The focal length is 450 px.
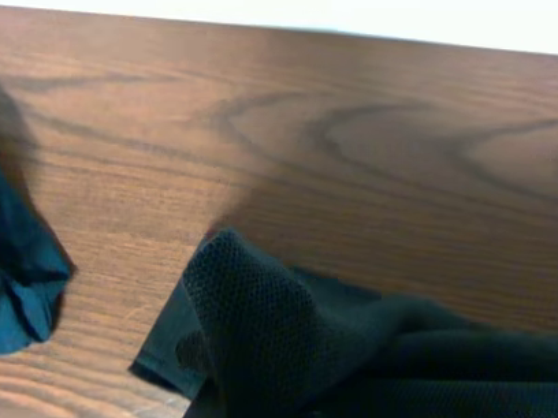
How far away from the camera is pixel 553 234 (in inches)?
14.29

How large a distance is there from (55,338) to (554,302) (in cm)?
38.6

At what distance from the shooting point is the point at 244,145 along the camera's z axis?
38.2 centimetres

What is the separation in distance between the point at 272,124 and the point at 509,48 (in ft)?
0.734

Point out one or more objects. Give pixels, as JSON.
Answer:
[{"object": "black fabric", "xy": [360, 369]}]

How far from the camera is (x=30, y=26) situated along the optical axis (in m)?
0.414

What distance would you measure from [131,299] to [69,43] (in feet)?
0.826

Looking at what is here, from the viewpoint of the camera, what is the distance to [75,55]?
406 millimetres

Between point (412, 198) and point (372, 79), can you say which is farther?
point (372, 79)

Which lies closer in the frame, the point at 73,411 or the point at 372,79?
the point at 73,411

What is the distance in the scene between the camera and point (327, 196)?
14.55 inches

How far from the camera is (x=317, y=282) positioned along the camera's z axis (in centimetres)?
34.9

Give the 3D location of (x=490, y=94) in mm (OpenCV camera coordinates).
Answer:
(183, -99, 397)

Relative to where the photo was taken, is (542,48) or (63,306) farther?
(542,48)

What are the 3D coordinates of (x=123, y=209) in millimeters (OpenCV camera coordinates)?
(-130, 1, 364)

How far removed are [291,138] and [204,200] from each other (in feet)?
0.300

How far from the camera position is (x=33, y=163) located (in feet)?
1.230

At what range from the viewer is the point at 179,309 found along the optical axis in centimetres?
34.3
